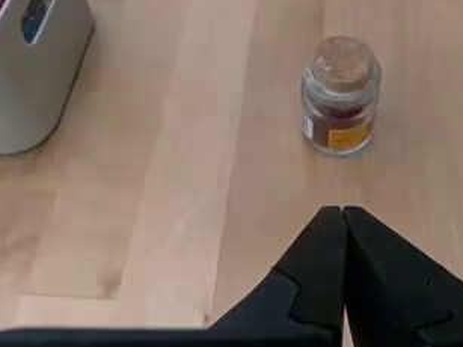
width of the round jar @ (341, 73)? Around 1.5 in
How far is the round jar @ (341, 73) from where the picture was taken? Around 9.0 in
